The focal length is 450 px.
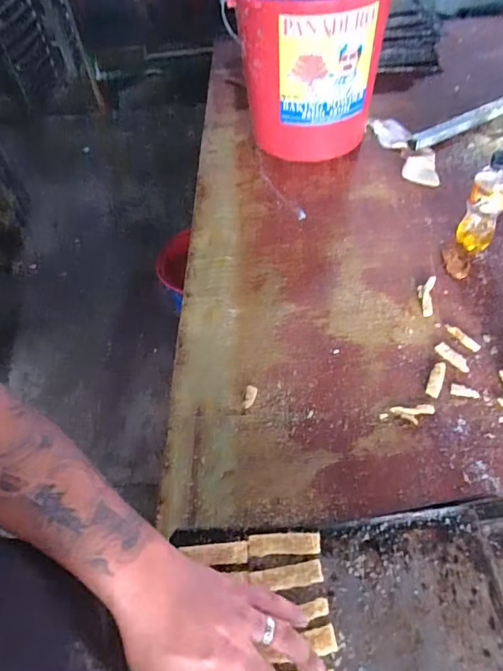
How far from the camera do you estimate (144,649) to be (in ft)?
1.139

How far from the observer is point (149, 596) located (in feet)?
1.169

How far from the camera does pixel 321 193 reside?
96.6 centimetres

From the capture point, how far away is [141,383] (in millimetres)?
1734

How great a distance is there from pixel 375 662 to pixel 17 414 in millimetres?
379

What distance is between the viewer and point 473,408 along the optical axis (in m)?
0.609

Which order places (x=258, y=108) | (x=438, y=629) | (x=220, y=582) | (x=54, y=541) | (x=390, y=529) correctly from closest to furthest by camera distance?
(x=54, y=541) < (x=220, y=582) < (x=438, y=629) < (x=390, y=529) < (x=258, y=108)

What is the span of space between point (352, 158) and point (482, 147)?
30.1 cm

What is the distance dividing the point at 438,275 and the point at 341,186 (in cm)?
32.1

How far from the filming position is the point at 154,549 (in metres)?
0.374

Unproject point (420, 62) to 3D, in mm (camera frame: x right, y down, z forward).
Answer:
(513, -829, 1335)

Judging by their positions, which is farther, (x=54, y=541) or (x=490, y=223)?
(x=490, y=223)

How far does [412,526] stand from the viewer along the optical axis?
0.478 metres

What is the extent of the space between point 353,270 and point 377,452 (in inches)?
13.44

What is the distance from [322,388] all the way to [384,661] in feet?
1.040

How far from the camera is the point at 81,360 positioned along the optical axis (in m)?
1.871

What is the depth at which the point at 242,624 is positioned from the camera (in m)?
0.371

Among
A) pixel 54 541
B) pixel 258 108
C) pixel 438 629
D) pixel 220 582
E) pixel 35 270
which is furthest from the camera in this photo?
pixel 35 270

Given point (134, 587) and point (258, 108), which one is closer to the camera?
point (134, 587)

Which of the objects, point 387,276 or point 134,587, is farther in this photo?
point 387,276

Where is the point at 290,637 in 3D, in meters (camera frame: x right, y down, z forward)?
(0.032, 0.245, 0.379)

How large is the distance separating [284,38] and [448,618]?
3.026 ft

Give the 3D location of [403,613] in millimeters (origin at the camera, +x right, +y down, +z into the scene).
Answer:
(144, 261, 437)
